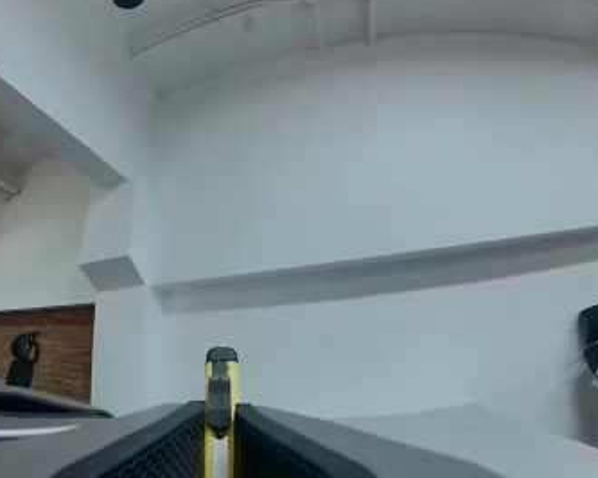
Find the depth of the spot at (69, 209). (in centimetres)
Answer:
179.0 centimetres
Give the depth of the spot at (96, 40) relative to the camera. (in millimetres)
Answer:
1234 millimetres
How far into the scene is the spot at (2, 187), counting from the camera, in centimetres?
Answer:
197.5 centimetres
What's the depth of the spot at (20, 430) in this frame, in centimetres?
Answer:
6.6 centimetres
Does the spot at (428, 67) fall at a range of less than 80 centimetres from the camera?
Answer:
No
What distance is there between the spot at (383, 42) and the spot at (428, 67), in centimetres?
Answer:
40.3 centimetres
